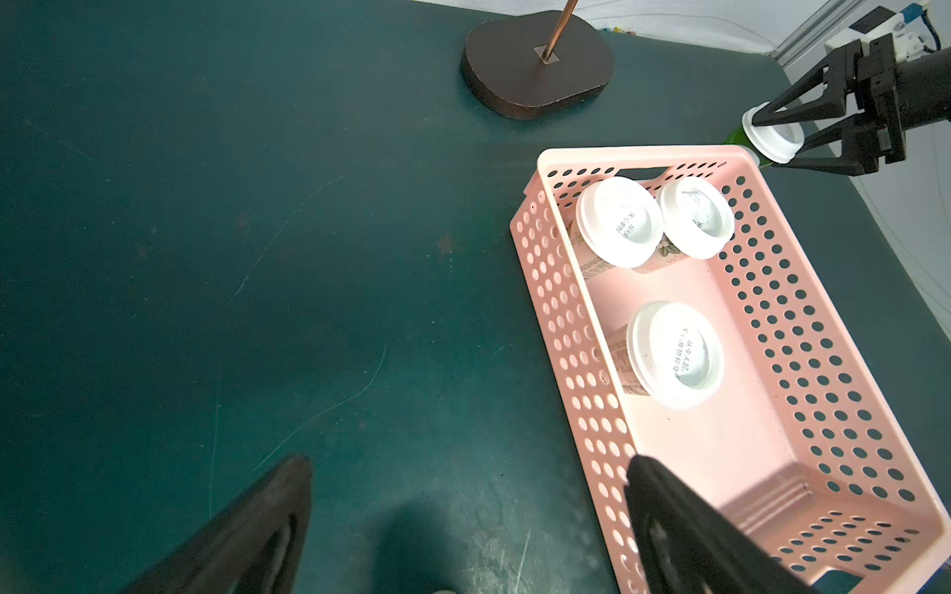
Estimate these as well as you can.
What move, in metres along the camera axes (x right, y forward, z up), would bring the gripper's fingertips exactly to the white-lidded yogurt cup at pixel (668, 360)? (0.140, 0.140, 0.003)
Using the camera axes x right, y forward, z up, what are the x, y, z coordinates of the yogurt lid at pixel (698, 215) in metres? (0.198, 0.288, 0.059)
